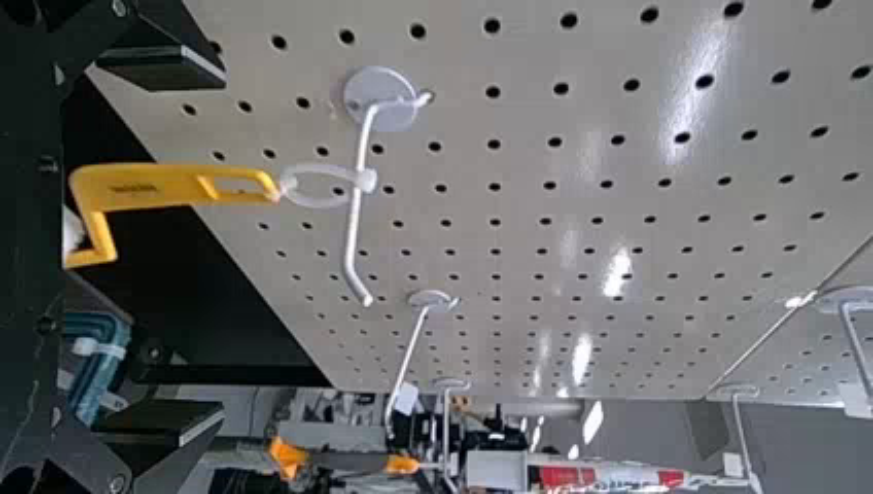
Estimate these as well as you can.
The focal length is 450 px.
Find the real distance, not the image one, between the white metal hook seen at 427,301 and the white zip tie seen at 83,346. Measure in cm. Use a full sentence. The estimated distance from the white zip tie seen at 83,346 to the white metal hook seen at 427,301 is 20.4 cm.
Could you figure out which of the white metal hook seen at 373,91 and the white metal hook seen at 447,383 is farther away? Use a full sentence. Comparing the white metal hook seen at 447,383 and the white metal hook seen at 373,91, the more distant object is the white metal hook seen at 447,383.
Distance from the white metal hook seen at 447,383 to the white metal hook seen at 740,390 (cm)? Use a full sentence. The straight-line distance between the white metal hook seen at 740,390 and the white metal hook seen at 447,383 is 29.3 cm.
